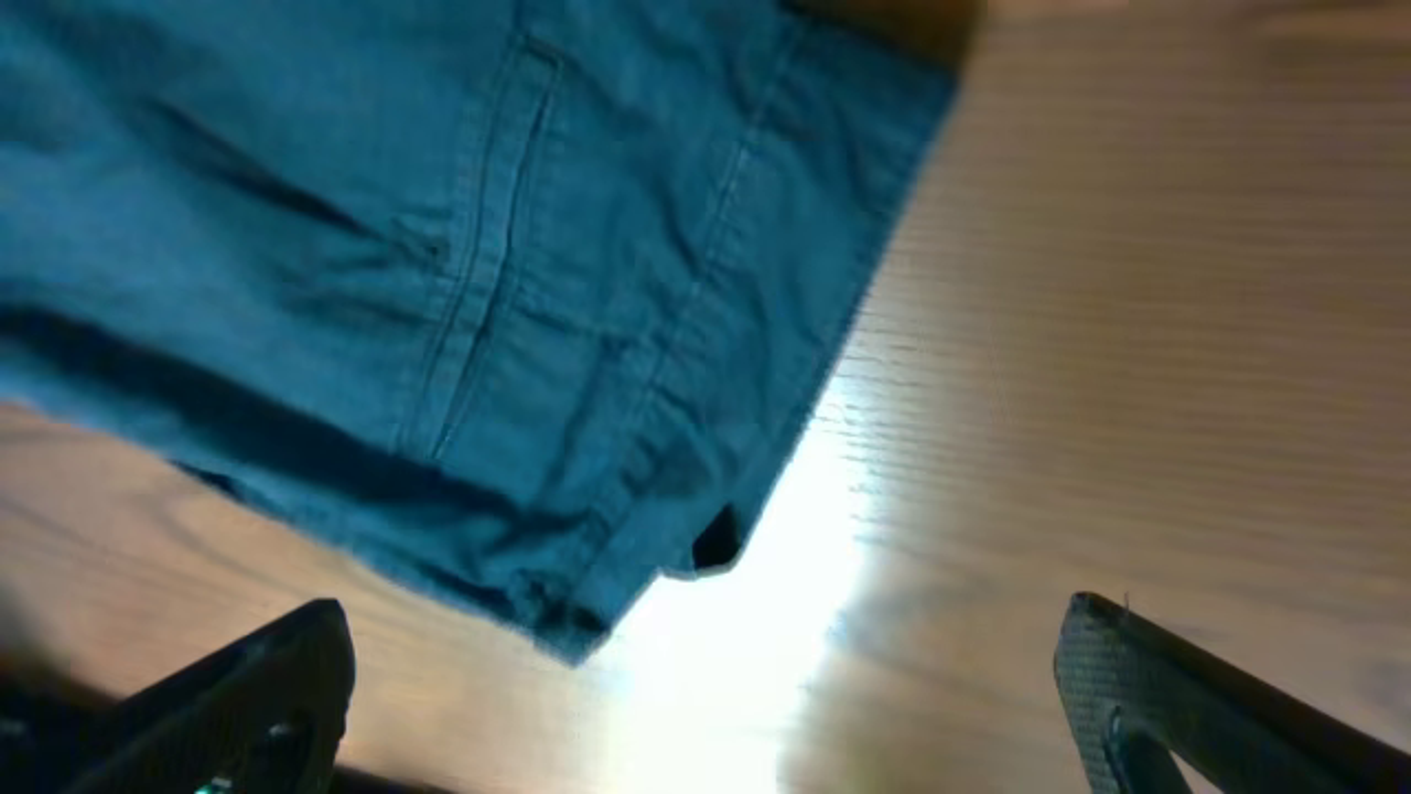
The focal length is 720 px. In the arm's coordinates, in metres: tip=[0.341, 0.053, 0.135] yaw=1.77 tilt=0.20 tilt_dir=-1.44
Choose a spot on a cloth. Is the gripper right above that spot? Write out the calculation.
Cloth: pixel (444, 245)
Going straight down, the gripper lands at: (790, 340)
Error right in the image: about -0.111 m
Error up in the image: about 0.021 m
Image right, in the arm's axes = (cos(yaw), sin(yaw)) = (cos(1.77), sin(1.77)) = (-0.198, 0.980)
Image up, in the arm's axes = (-sin(yaw), cos(yaw)) = (-0.980, -0.198)
Move = error right * image right + error up * image up = -0.111 * (-0.198, 0.980) + 0.021 * (-0.980, -0.198) = (0.001, -0.113) m
New position = tip + move = (0.341, 0.053) + (0.001, -0.113) = (0.342, -0.060) m
Length of the move = sqrt(0.001^2 + (-0.113)^2) = 0.113 m
Lined up (within 0.02 m)? 0.113 >= 0.02, so no
